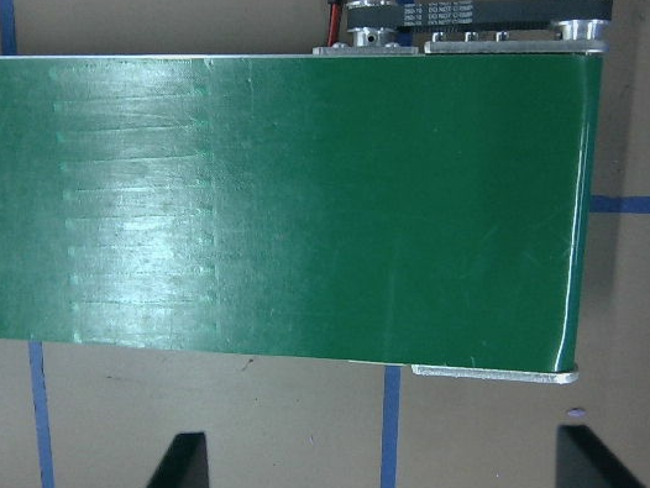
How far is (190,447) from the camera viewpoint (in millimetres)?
135

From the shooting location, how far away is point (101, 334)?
1.040ft

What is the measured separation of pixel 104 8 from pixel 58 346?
0.225 meters

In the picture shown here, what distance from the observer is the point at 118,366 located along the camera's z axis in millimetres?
394

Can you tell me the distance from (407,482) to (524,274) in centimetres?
18.3

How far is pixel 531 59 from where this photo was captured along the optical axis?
252mm

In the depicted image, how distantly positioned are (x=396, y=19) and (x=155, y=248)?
0.556ft

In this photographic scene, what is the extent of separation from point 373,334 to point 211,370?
0.140 metres

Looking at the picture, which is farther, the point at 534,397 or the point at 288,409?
the point at 288,409

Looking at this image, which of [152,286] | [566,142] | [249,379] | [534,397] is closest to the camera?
[566,142]

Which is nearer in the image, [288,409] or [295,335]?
[295,335]

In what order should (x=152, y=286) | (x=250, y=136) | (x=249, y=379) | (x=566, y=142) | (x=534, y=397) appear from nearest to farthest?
(x=566, y=142) → (x=250, y=136) → (x=152, y=286) → (x=534, y=397) → (x=249, y=379)

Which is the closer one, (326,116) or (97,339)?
(326,116)

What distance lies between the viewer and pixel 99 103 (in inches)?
11.42

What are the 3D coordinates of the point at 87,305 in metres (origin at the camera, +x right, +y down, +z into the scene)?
(-0.129, 0.034, 0.316)

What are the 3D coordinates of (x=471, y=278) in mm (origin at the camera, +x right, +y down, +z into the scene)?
(72, 17, 281)

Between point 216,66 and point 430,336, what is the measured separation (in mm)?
171

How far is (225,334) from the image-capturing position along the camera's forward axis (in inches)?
12.04

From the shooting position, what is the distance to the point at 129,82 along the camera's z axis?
28.4 cm

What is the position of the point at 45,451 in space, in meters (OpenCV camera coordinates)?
(-0.200, 0.148, 0.417)

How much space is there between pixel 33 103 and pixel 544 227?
0.263 metres

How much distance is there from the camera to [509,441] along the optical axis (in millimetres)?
365

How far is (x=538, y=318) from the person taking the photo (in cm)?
27.9
